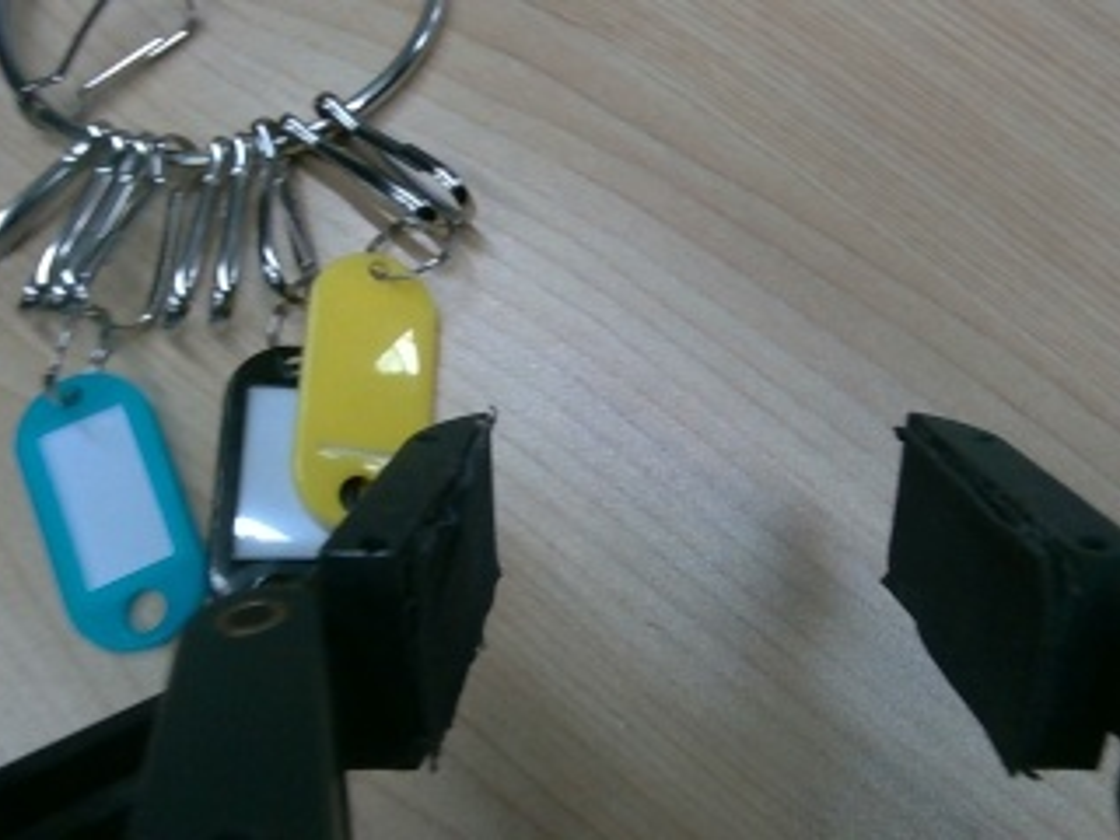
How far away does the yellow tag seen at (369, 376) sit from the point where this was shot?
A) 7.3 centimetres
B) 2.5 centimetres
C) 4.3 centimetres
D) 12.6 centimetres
D)

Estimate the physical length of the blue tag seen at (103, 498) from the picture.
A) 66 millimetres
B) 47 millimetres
B)

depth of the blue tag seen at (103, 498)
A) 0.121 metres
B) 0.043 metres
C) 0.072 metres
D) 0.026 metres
A)

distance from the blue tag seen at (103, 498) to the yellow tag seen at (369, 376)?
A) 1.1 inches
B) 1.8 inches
B)

